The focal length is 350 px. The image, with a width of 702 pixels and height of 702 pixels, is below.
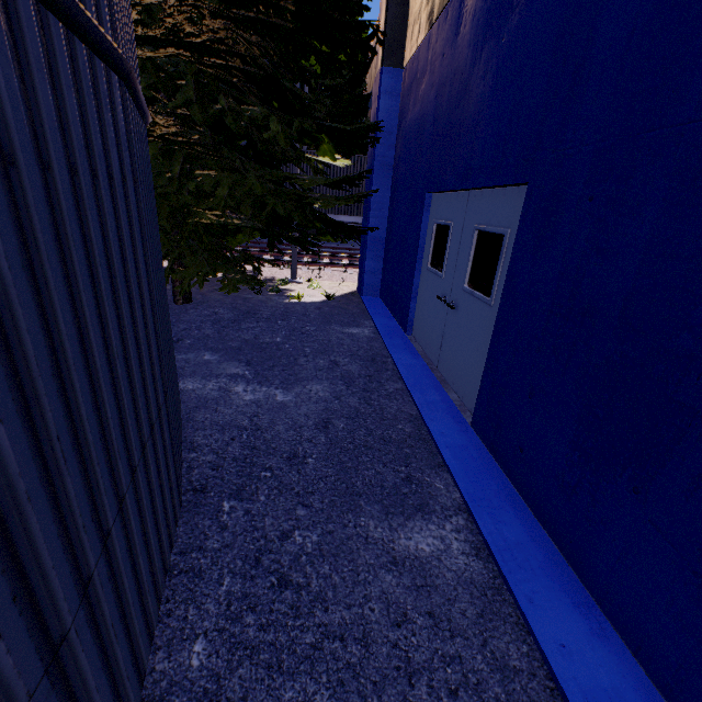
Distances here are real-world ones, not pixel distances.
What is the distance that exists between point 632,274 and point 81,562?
9.51ft

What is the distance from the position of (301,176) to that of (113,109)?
4.68m

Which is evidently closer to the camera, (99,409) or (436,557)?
(99,409)

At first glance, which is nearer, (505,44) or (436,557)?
(436,557)

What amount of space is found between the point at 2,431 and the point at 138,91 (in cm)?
217

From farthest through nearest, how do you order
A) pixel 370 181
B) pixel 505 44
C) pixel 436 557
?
pixel 370 181, pixel 505 44, pixel 436 557

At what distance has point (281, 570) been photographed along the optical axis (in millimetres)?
2303

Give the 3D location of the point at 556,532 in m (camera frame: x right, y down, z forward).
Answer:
(1.51, 1.33, 2.57)

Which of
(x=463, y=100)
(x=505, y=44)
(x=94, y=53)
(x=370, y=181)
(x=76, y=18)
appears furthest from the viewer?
(x=370, y=181)

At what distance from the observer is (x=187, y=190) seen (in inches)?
208

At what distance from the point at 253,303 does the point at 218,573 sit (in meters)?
6.60

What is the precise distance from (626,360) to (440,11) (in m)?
6.24

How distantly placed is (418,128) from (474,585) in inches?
271

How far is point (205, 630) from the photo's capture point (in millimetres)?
1958

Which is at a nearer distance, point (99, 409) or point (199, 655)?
point (99, 409)

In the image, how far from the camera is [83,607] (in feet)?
3.84

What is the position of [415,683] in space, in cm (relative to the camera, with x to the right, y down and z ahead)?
(33, 171, 180)

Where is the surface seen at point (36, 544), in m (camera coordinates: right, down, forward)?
(-0.84, 0.52, 0.94)

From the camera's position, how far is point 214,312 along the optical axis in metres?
7.34

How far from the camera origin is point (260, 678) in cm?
178

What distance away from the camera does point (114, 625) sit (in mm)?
1408

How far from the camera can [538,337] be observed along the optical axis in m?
2.85

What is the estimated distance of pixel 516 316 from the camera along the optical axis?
3.16 metres
